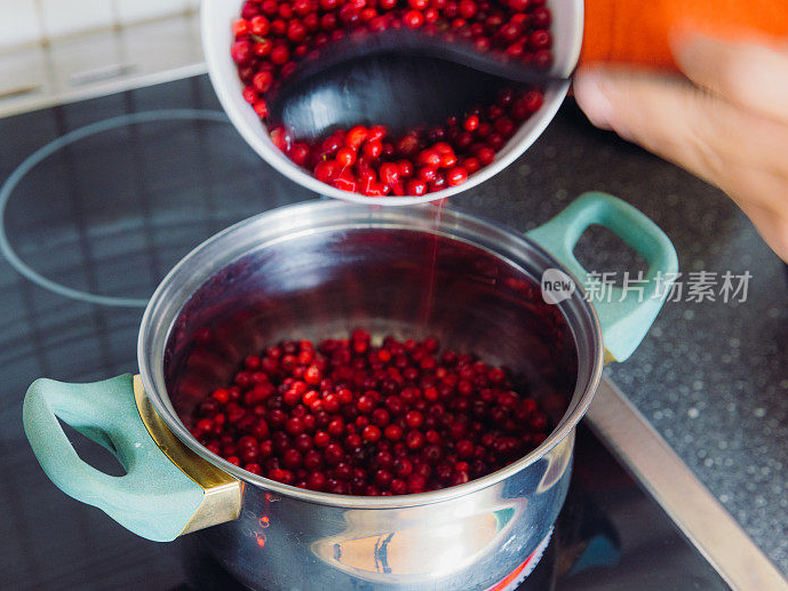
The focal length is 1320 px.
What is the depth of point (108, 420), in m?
0.563
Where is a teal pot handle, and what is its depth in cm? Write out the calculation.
Position in the image: (126, 439)
Endpoints: (32, 384), (185, 526)
Apparent size = √((185 − 32)² + (526 − 384)²) = 209 px
Actual size ≈ 8.5 cm
Depth = focal length × actual size ÷ apparent size = 1320 × 8.5 ÷ 209 = 53.7 cm
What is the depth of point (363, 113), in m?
0.639
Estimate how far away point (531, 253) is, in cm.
63.7
